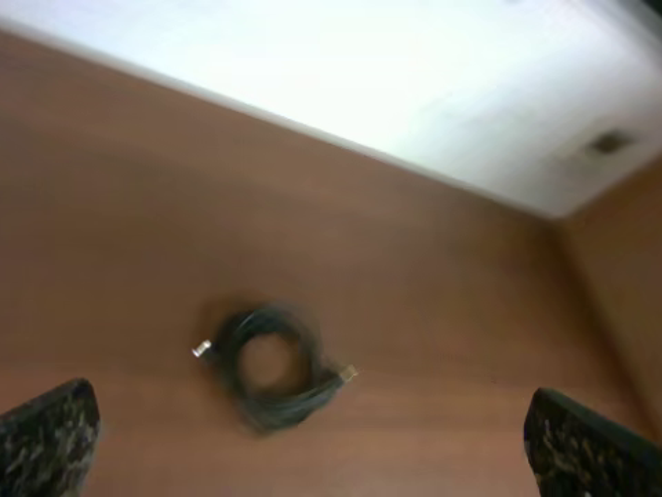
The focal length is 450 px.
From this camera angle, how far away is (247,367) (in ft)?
1.543

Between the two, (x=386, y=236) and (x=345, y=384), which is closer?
(x=345, y=384)

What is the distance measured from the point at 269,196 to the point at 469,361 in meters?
0.378

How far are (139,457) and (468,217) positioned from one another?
0.708 m

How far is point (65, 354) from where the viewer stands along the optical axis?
1.259 feet

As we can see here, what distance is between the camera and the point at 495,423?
628mm

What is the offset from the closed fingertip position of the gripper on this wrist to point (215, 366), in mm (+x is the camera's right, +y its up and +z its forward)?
(-114, -86, 358)

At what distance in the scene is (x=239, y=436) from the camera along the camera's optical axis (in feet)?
1.409

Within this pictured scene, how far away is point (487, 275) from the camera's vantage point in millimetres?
814

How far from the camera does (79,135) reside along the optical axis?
1.656ft

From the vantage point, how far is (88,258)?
1.439 ft

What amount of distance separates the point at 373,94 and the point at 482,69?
17.4 centimetres

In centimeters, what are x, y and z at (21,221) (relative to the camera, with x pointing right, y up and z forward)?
(-29.8, 2.6, 42.1)

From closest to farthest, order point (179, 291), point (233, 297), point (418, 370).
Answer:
point (179, 291) < point (233, 297) < point (418, 370)

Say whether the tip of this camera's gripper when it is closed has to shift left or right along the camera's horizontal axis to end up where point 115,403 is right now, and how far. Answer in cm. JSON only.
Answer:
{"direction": "left", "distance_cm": 18.6}

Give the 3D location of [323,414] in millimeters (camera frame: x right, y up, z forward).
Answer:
(-8, -182, 491)

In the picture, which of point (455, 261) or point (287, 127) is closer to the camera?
point (287, 127)

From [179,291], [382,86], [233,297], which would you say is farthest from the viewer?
[382,86]

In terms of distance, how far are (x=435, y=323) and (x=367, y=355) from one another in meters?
0.151

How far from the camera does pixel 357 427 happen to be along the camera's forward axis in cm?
50.7

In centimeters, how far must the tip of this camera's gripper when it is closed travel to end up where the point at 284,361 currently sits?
41.8

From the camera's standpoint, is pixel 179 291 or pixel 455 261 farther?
pixel 455 261

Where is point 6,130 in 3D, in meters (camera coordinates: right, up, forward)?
(-0.342, 0.124, 0.460)

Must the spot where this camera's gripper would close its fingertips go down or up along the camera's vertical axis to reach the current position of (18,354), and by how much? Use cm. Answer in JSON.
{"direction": "down", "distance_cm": 5.4}

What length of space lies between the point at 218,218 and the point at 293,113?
0.854 feet

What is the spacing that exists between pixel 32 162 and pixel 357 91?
458 mm

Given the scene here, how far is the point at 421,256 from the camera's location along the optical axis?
735mm
